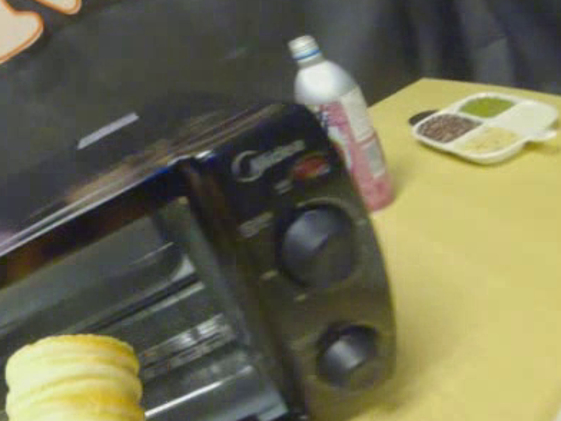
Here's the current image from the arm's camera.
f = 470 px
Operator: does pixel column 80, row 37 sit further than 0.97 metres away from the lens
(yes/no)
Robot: no
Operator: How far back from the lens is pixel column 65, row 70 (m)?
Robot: around 0.578 metres
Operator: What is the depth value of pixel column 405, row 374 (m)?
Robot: around 0.296 metres
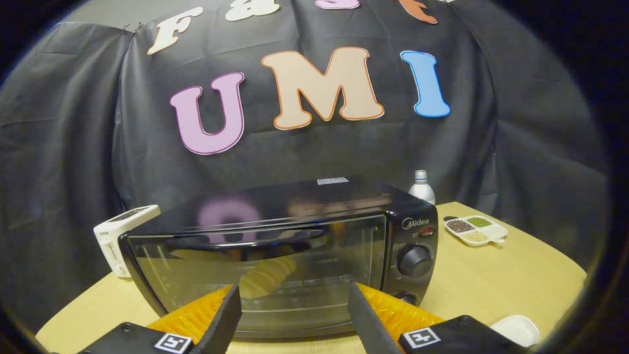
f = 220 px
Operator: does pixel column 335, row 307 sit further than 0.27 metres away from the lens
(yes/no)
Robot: no
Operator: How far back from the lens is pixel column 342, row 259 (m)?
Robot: around 0.170 metres
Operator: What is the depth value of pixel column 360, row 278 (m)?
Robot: around 0.177 metres
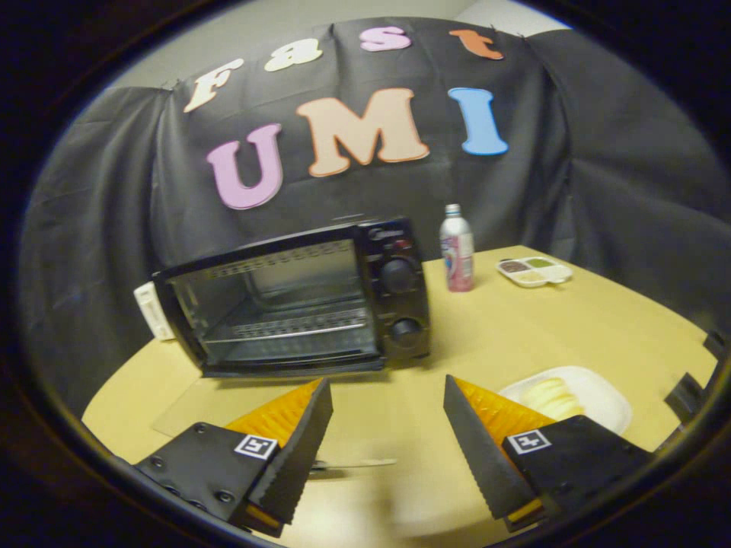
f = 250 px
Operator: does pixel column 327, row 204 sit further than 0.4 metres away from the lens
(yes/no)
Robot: yes
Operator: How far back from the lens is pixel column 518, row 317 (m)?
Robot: around 0.343 metres
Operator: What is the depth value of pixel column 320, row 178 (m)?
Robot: around 0.692 metres
